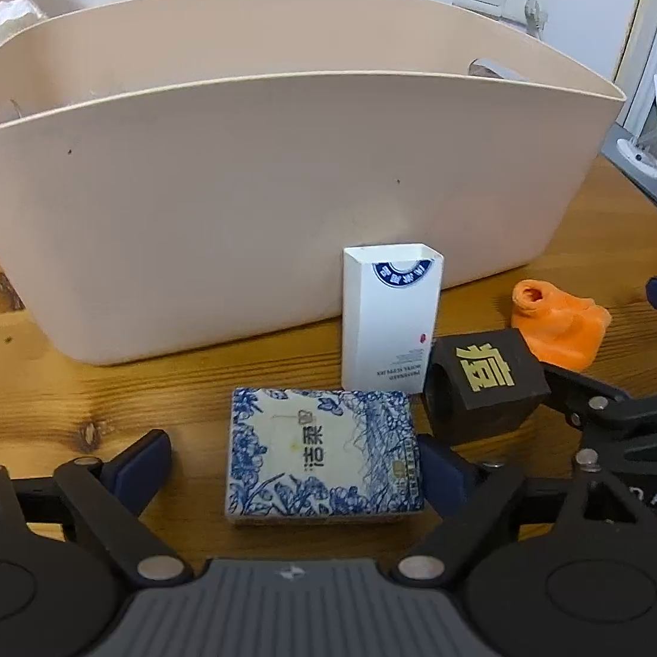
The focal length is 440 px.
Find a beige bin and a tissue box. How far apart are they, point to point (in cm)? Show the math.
Beige bin: at (167, 170), depth ≈ 10.7 cm
Tissue box: at (313, 455), depth ≈ 13.4 cm
Offset in the image plane ≈ 8.9 cm
Depth offset = 13.4 - 10.7 = 2.7 cm
Straight-line distance = √(offset in the image plane² + depth offset²) = √(8.9² + 2.7²) = 9.3 cm
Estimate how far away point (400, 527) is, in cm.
14.6
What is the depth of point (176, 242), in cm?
13.0
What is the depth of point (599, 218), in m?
0.289
